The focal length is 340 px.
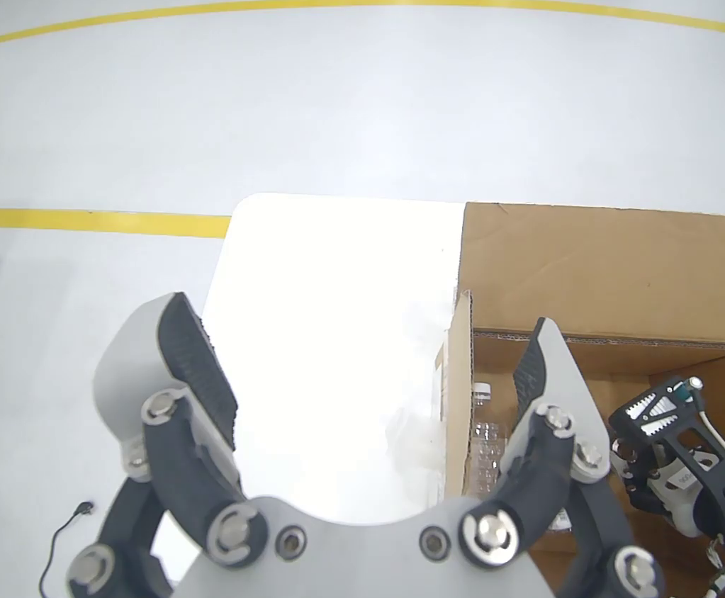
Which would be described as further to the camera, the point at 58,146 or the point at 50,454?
the point at 58,146

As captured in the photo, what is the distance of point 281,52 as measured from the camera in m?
1.676

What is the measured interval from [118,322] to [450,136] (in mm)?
1487

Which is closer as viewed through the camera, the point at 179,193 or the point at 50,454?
the point at 50,454

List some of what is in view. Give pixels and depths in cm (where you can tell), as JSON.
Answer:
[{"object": "box", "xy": [621, 274], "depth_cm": 30.0}, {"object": "cable", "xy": [43, 580]}]

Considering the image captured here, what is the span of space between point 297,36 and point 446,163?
109.9 centimetres

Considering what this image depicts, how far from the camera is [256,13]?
5.947ft

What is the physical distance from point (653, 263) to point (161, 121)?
1.927 m

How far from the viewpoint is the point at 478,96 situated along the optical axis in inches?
58.57

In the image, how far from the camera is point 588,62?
1526mm

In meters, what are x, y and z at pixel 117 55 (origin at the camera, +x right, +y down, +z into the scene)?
(-1.348, -1.337, 1.787)

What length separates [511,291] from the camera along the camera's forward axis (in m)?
0.317

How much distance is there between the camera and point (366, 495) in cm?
42.8

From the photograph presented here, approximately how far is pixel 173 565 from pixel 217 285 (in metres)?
0.391

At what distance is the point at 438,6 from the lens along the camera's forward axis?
5.673 feet

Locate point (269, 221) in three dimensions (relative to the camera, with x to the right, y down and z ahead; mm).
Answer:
(-159, -133, 586)

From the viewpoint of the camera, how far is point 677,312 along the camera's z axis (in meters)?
0.299
